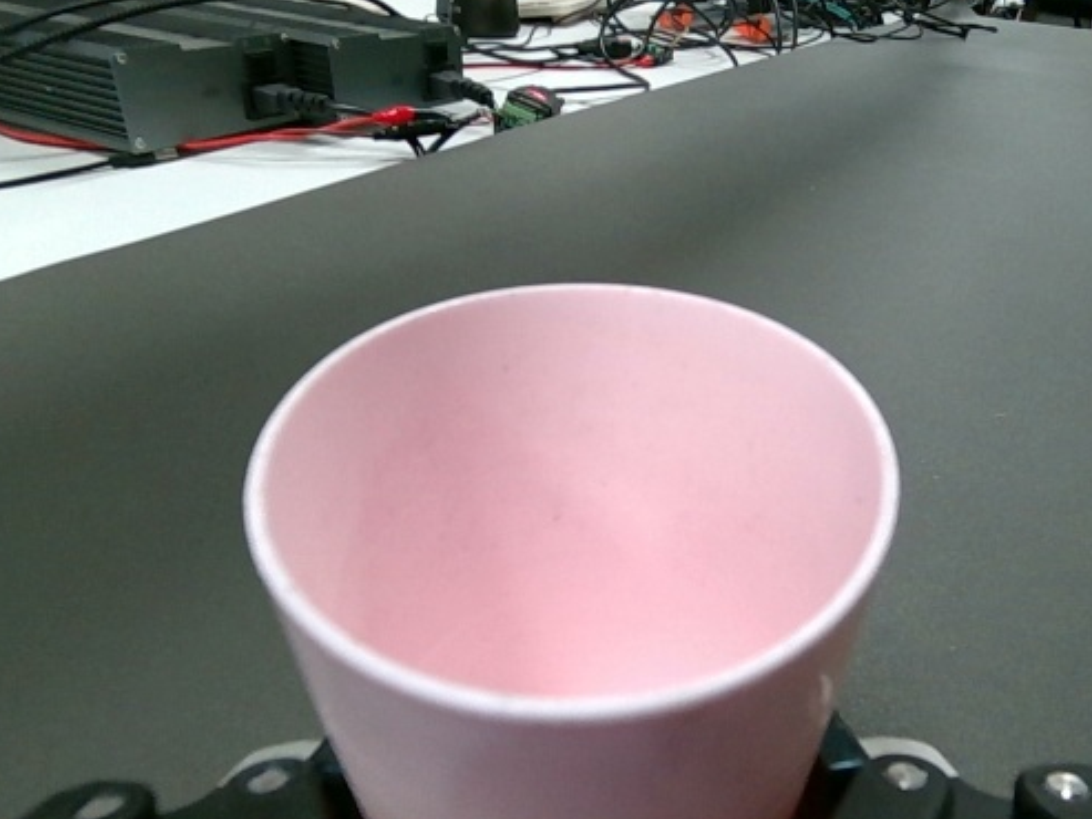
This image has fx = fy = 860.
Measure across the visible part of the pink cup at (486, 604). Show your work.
True size ≈ 5.3 cm
Opposite edges: (277, 604), (860, 604)
Apparent size = 860 - 277 = 583 px
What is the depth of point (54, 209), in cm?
40.6
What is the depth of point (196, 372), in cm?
26.8
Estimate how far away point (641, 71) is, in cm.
84.3
